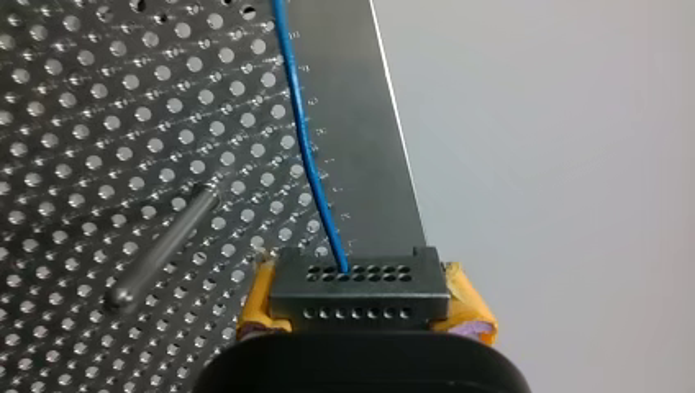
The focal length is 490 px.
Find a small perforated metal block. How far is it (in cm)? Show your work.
Pixel: (389, 297)
Opposite edges: (270, 290), (444, 288)
Span in pixels = sqrt((444 - 270)**2 + (290 - 288)**2) = 174 px
True span ~ 4.0 cm
Distance = focal length * true span / span in pixels = 490 * 4.0 / 174 = 11.3 cm
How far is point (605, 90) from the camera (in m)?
0.330
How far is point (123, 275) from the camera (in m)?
0.185
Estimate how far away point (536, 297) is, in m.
0.367
